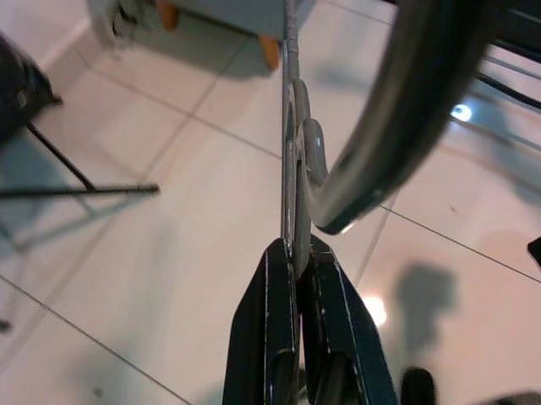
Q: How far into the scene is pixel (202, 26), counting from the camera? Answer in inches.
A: 41.5
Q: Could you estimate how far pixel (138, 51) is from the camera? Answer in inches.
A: 39.3
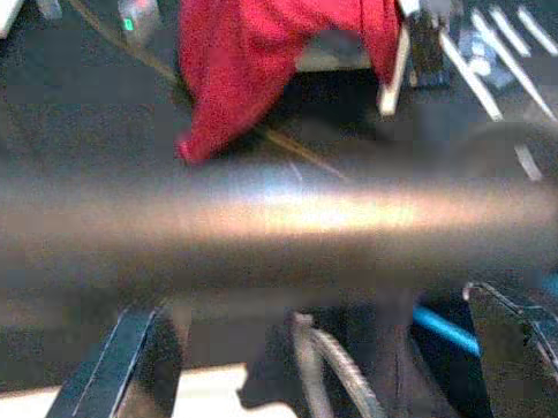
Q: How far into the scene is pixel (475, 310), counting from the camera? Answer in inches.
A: 4.0
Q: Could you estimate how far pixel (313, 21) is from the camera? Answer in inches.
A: 38.3
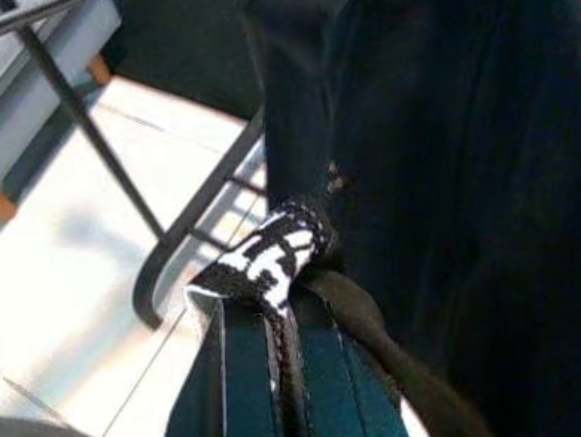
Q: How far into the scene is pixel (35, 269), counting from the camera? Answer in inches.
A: 37.5
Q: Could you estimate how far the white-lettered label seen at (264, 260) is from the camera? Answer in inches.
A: 3.9
